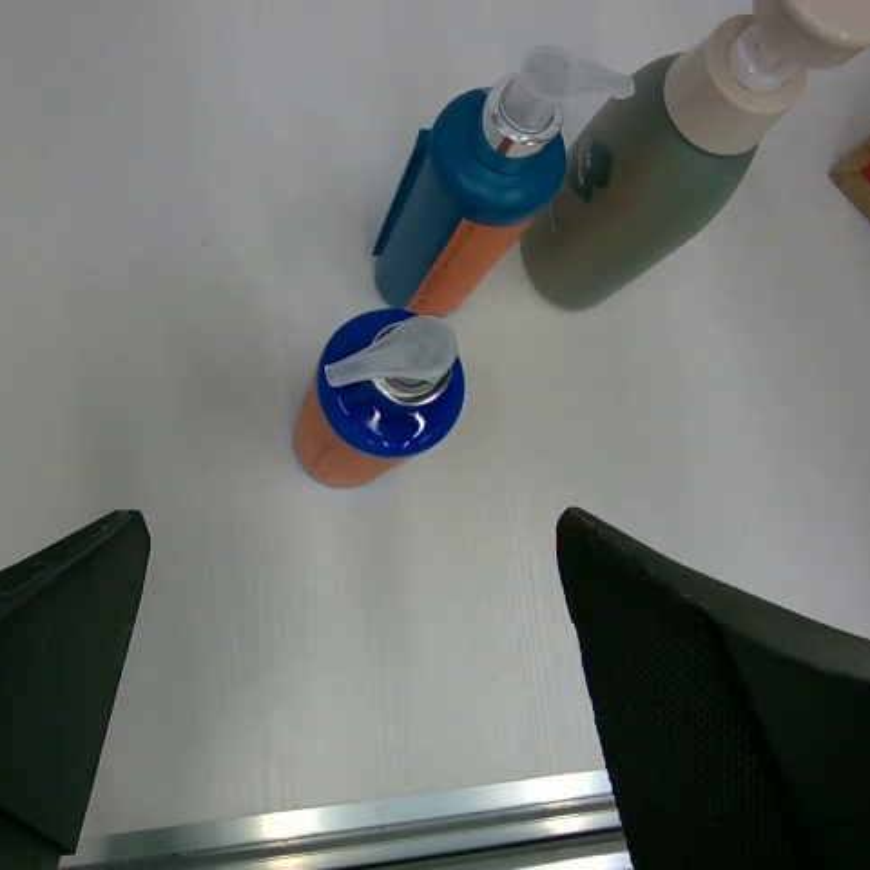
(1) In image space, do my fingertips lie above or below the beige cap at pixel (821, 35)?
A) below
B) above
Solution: A) below
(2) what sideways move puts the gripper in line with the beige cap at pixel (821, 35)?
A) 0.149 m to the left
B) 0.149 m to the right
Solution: B) 0.149 m to the right
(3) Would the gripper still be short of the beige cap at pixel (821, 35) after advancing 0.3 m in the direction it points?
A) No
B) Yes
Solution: A) No
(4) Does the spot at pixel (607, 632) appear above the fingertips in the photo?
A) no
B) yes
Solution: A) no
